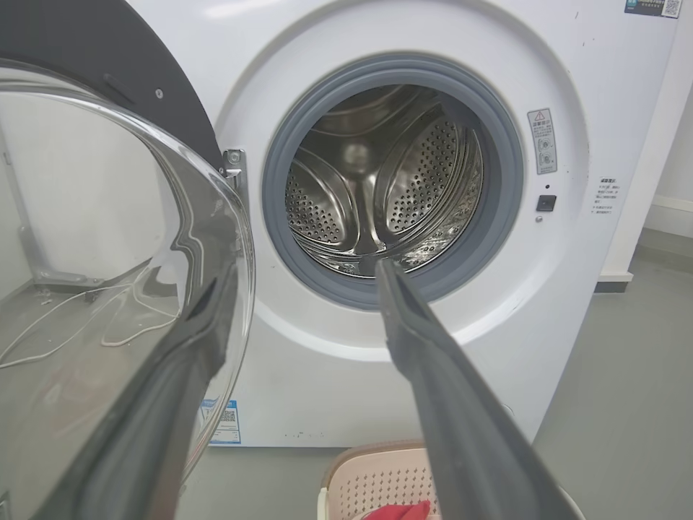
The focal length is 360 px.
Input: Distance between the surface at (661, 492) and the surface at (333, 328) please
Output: Approximately 658 millimetres
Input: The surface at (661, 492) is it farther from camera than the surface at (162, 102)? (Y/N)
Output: Y
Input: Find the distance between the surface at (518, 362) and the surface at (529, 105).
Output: Approximately 386 millimetres
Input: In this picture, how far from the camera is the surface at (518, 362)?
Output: Approximately 587 millimetres
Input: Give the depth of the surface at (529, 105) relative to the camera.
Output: Approximately 437 millimetres
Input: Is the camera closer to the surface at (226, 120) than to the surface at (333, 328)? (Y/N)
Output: Y
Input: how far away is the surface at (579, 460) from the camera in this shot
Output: Approximately 695 millimetres
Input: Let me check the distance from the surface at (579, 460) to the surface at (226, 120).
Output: Approximately 850 millimetres
